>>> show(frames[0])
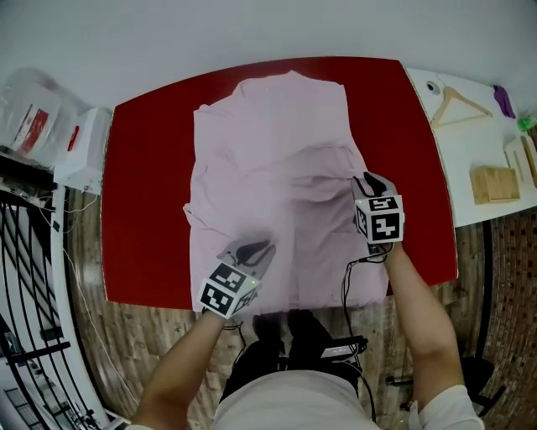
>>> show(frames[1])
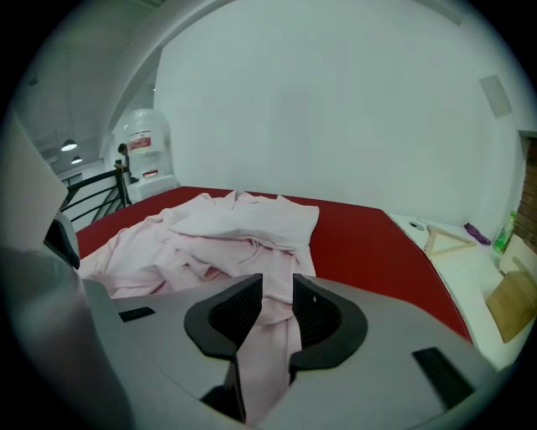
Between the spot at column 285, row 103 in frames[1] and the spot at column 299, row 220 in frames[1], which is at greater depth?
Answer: the spot at column 285, row 103 in frames[1]
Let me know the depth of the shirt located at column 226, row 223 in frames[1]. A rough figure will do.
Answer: ~31 cm
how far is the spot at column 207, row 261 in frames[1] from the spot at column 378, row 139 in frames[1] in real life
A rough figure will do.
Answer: ~64 cm
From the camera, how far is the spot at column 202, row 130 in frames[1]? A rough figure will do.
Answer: ~58 cm
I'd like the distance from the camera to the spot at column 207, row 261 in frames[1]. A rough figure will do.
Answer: ~18 cm
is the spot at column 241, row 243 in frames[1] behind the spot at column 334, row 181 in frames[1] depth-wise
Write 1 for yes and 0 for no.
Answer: 0
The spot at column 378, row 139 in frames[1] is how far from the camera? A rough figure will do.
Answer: ~36 cm
